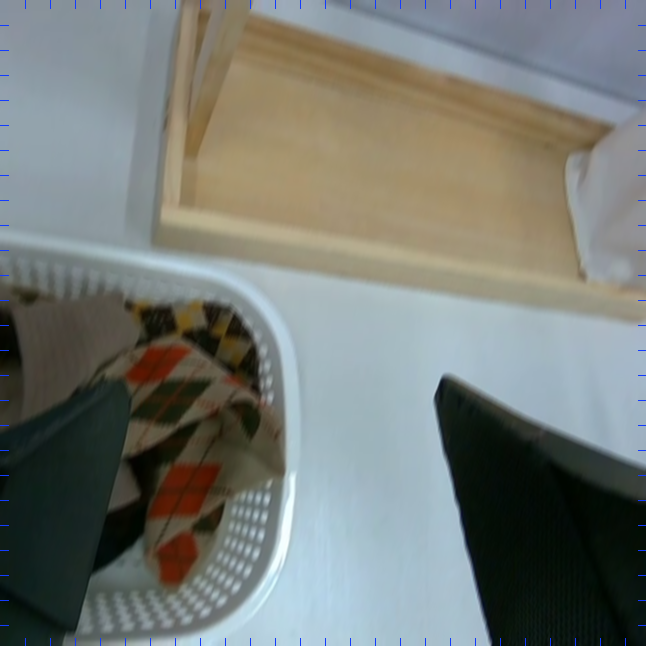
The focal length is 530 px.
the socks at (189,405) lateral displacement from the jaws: 2.1in left
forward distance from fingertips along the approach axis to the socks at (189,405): 3.4in
